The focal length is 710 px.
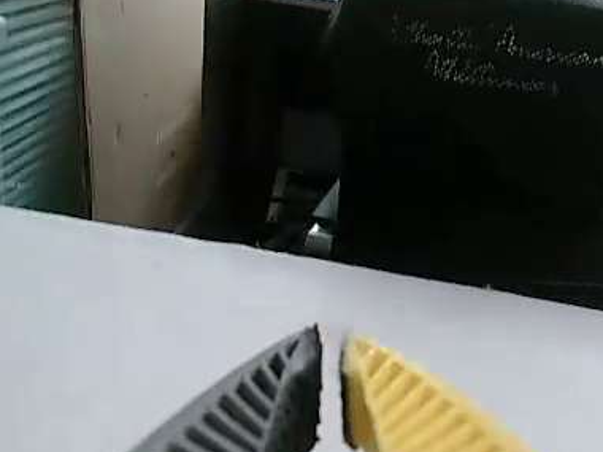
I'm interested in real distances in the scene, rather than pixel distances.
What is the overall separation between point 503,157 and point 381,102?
0.412 ft

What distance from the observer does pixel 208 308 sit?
0.439 meters

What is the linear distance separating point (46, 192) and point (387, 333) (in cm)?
80.1

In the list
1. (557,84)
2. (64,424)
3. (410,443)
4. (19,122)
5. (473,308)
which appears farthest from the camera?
(19,122)

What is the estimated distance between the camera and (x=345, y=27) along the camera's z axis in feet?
2.089

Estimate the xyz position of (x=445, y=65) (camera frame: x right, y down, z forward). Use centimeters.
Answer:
(12.5, -14.0, 61.0)

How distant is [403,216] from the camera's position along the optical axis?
0.730m

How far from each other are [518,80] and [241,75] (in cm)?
116.4

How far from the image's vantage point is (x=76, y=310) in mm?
434

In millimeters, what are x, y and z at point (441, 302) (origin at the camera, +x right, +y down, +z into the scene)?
(89, 49, 451)

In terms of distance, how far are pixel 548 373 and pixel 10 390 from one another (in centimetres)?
28.1

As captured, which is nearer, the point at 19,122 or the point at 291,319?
the point at 291,319

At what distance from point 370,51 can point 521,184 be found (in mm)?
191

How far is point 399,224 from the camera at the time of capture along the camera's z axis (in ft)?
2.421

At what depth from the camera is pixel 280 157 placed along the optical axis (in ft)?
6.048

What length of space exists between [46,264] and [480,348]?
27.4cm

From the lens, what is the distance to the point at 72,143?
1126 millimetres

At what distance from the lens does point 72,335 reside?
1.356 ft

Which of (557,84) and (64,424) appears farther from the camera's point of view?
(557,84)

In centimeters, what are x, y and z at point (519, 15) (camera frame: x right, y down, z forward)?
(17.5, -17.0, 55.7)

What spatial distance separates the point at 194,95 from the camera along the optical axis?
145.7 cm

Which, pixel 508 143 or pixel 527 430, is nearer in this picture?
pixel 527 430

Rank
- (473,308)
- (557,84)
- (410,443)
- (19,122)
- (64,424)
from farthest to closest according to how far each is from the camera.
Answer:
1. (19,122)
2. (557,84)
3. (473,308)
4. (64,424)
5. (410,443)
